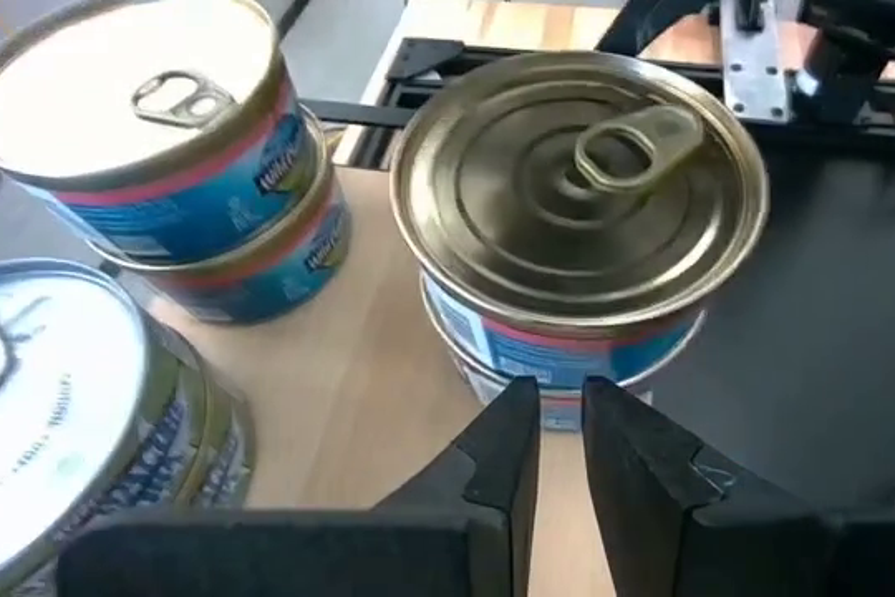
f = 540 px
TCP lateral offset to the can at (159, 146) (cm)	10.2 left
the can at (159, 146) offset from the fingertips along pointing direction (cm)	4.8
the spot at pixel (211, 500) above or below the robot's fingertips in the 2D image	below
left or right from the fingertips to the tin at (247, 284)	left
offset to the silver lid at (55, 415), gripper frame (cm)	11.6 left, then 1.1 down, then 1.0 forward
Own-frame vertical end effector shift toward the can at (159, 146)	up
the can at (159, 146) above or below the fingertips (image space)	above
